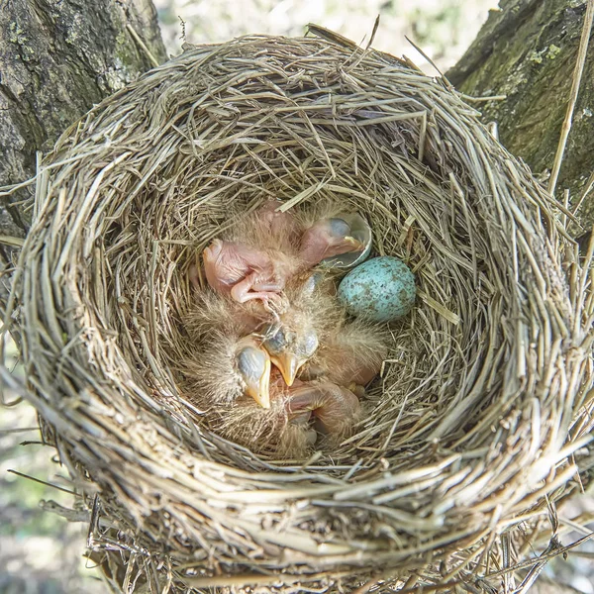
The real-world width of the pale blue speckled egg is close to 0.023 metres.
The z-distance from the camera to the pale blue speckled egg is 0.289 metres.
